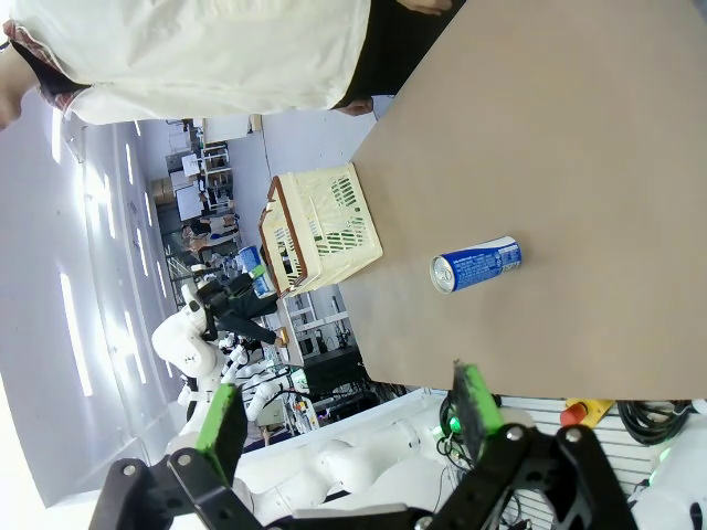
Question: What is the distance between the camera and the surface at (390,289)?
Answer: 97.8 centimeters

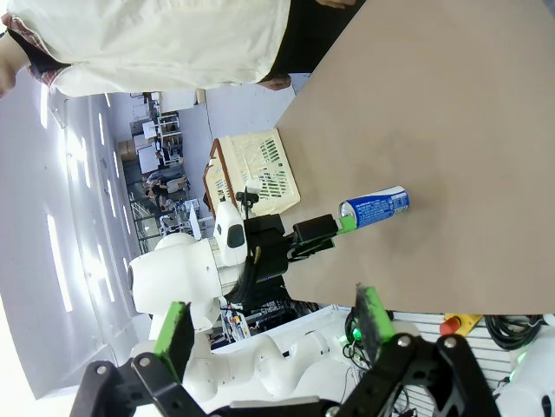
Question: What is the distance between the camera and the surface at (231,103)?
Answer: 383.2 centimeters

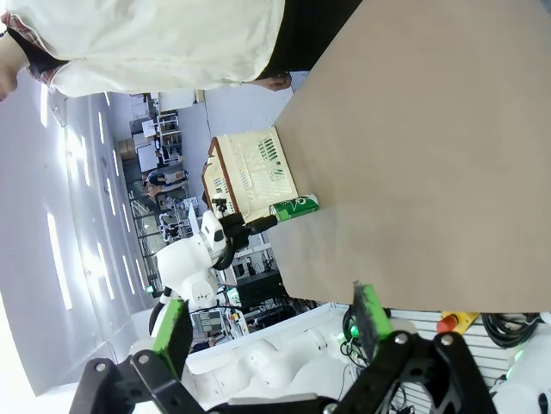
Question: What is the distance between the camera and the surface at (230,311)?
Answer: 328.7 centimeters

